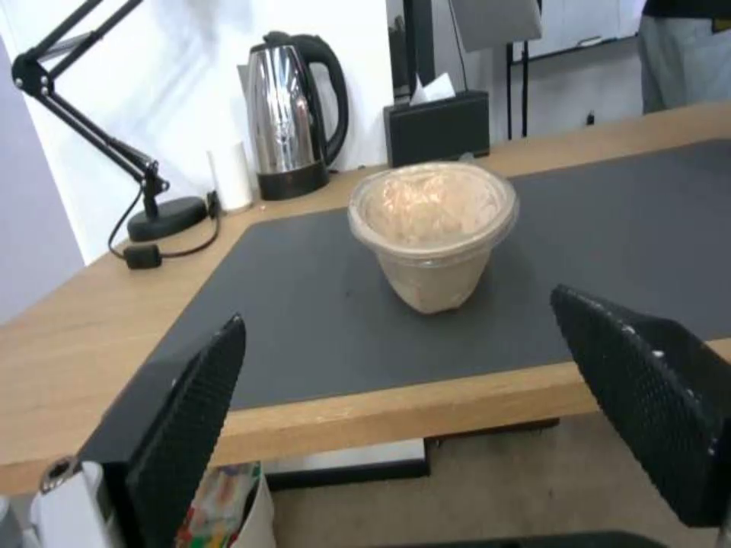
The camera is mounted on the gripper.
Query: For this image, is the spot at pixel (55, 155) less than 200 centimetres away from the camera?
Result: yes
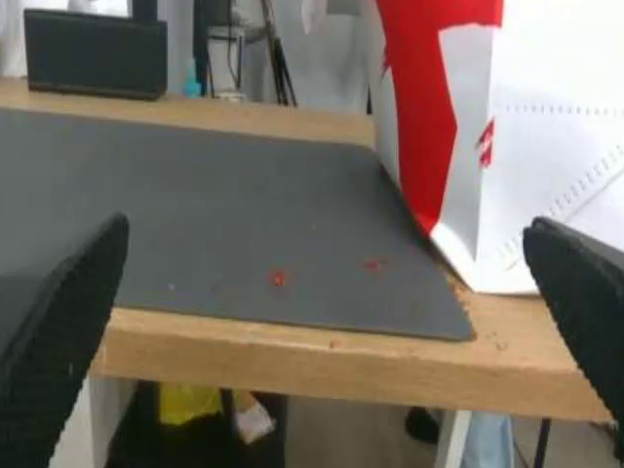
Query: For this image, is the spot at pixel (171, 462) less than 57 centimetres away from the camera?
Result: no
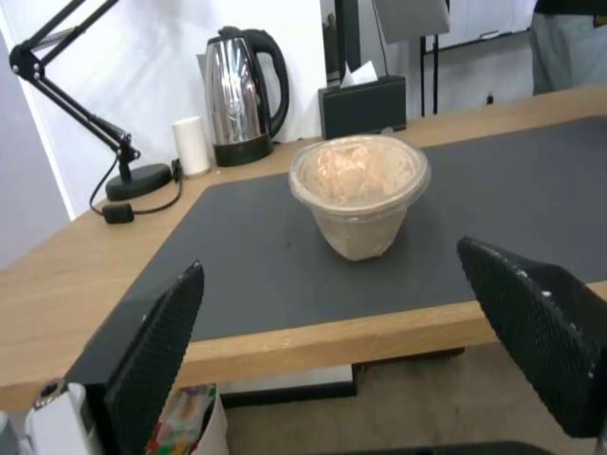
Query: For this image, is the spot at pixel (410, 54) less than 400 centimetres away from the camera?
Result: yes
